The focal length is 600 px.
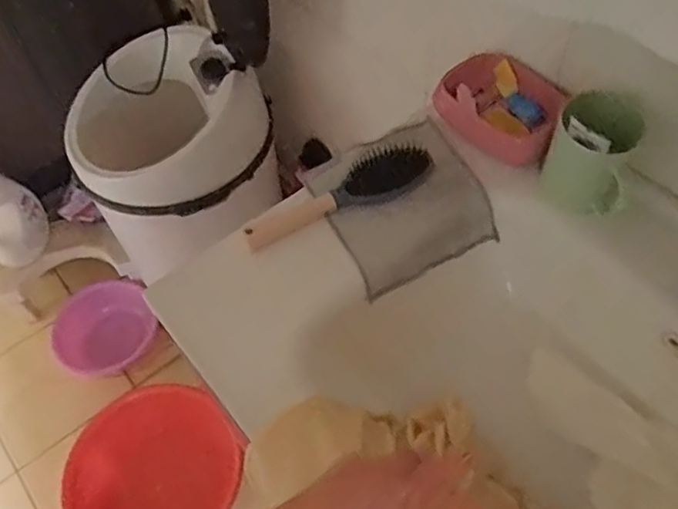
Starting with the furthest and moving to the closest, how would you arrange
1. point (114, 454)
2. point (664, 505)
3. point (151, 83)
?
point (114, 454), point (151, 83), point (664, 505)

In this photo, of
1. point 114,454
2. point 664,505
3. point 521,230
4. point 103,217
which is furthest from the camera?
point 103,217

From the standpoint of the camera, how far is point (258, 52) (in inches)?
41.22

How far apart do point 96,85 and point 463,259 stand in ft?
2.865

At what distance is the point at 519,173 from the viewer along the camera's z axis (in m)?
0.670

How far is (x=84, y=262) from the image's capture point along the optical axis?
4.945 ft

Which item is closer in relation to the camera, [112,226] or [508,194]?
[508,194]

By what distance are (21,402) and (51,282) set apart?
0.964 ft

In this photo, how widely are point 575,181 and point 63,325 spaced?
1292 millimetres

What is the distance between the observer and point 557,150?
642mm

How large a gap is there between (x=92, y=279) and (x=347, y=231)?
1.071 m

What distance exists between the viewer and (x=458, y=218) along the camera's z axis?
2.217 ft

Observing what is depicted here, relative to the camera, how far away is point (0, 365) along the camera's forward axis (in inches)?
58.69

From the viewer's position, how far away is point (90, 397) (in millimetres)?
1411

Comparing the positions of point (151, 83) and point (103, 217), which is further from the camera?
point (103, 217)

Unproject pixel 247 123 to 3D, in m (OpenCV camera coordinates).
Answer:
(-0.171, -0.247, 1.133)

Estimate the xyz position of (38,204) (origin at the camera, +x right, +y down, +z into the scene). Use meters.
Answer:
(-0.731, -0.121, 1.467)

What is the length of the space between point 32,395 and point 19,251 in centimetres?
34.5

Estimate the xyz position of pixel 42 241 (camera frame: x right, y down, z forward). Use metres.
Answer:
(-0.717, -0.033, 1.463)

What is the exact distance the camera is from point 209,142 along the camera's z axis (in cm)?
108.2

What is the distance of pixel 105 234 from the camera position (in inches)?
58.50

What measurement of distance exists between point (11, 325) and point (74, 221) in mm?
306
